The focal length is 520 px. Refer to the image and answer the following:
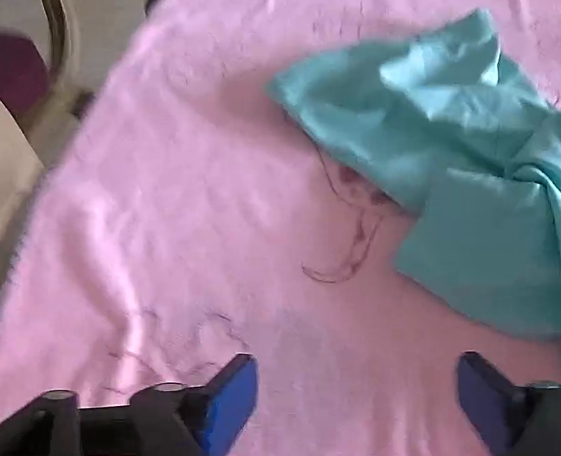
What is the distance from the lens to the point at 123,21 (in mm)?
1138

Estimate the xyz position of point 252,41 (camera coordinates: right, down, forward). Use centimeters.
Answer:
(-2.8, -15.8, 41.9)

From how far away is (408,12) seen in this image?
424 millimetres

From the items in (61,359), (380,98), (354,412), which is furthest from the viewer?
(380,98)

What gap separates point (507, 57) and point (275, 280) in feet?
0.802

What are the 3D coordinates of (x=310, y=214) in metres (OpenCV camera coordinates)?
(0.018, -0.008, 0.313)

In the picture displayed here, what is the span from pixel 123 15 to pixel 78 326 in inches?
42.08

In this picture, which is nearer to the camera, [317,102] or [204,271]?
[204,271]

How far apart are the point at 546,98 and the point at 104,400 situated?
1.216 feet

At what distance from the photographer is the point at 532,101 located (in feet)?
1.008

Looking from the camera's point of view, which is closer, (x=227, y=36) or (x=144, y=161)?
(x=144, y=161)

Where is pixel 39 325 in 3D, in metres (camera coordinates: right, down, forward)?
(-0.153, 0.058, 0.294)

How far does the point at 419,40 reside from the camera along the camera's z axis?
374 millimetres

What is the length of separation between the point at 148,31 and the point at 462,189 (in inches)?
12.87

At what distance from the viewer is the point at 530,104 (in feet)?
1.004

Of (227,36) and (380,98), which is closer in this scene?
(380,98)

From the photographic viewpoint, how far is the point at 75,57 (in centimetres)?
44.5

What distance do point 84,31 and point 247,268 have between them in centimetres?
108.5

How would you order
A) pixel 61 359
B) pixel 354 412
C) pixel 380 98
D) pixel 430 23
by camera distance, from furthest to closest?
pixel 430 23
pixel 380 98
pixel 61 359
pixel 354 412

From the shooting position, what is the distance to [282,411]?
0.249 metres

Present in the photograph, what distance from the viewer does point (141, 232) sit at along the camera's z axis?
12.67 inches

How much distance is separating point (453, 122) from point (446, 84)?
0.043m

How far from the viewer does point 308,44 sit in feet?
1.342
